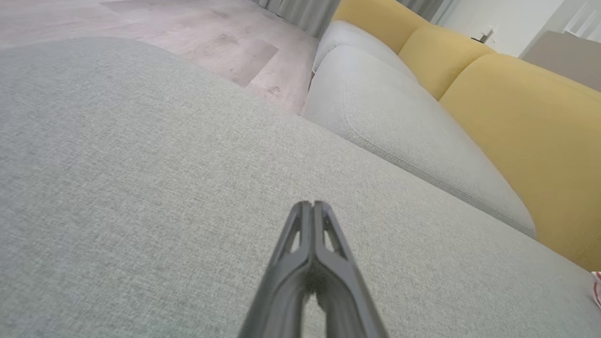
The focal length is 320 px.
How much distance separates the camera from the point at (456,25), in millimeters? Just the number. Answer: 2660
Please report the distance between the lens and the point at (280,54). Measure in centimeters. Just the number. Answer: 220.5
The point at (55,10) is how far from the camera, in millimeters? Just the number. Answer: 1178
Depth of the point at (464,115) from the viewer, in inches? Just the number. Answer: 52.3
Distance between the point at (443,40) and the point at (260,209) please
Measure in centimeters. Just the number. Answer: 206.3
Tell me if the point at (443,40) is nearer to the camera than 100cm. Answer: Nope
